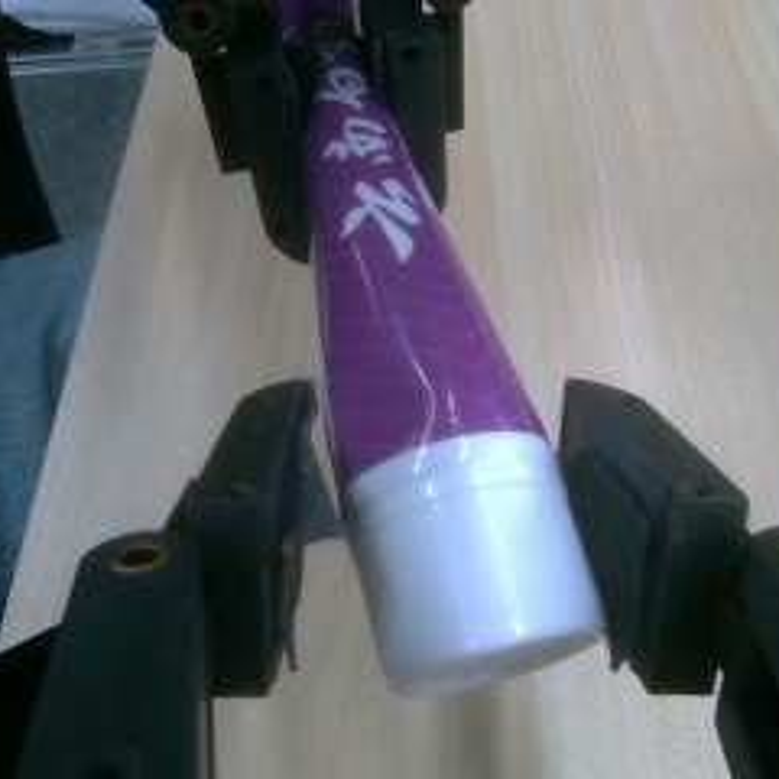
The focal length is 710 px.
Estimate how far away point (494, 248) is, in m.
0.19
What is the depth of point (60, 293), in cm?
27.2
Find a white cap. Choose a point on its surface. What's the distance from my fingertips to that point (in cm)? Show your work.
Where the fingertips would meet: at (428, 431), depth ≈ 11.2 cm
White cap: at (482, 592), depth ≈ 7.2 cm
Ahead = object depth - fingertip depth = 7.2 - 11.2 = -4.0 cm
Right of the fingertips ≈ 0.2 cm
Down from the fingertips ≈ 1.4 cm
Straight-line distance = √(ahead² + right² + down²) = √((-4.0)² + 0.2² + 1.4²) = 4.2 cm
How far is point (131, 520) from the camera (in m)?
0.16
